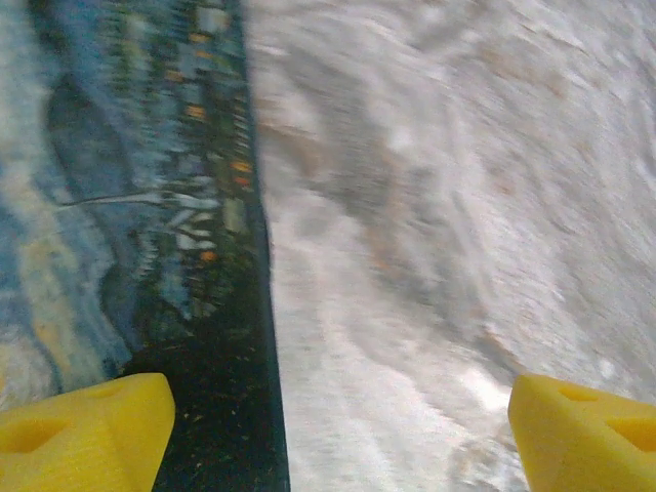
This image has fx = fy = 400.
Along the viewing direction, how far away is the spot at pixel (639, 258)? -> As far as I can tell, the spot at pixel (639, 258) is 244 mm from the camera.
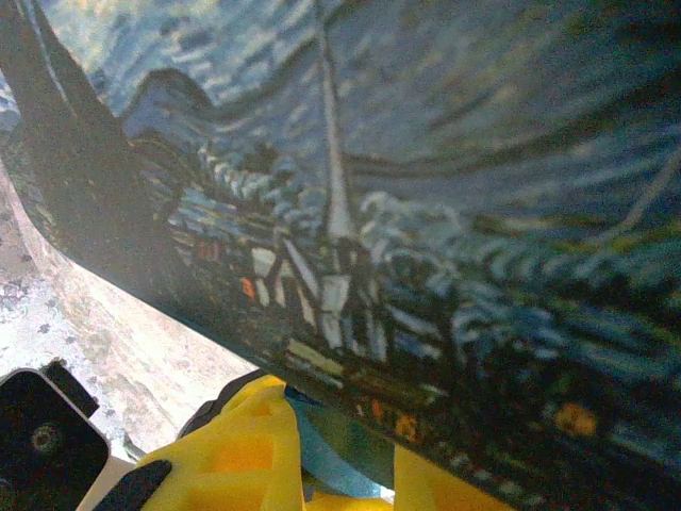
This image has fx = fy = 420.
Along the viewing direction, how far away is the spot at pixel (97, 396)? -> As far as I can tell, the spot at pixel (97, 396) is 557 mm from the camera.
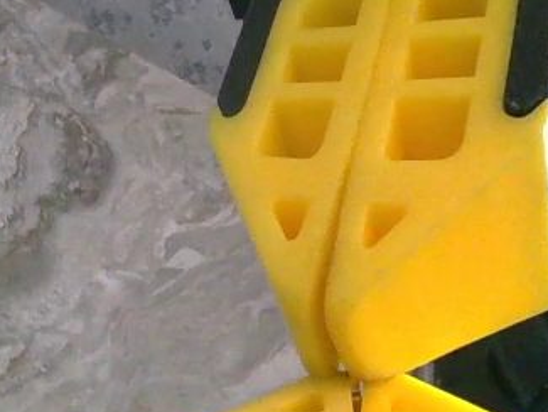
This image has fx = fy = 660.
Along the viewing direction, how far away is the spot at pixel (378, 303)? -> As far as I can tell, the spot at pixel (378, 303) is 79 mm from the camera.
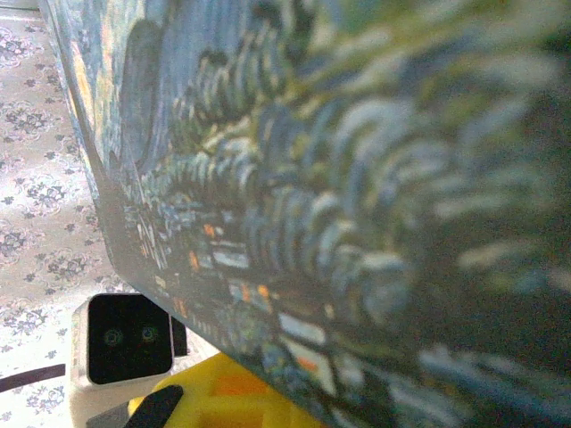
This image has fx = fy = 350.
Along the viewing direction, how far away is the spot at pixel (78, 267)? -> As far as I can tell, the spot at pixel (78, 267) is 536 mm from the camera.
